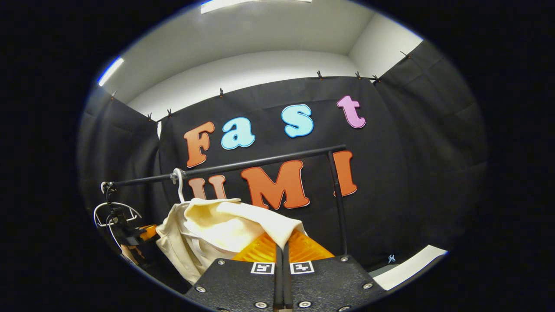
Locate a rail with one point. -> (260, 163)
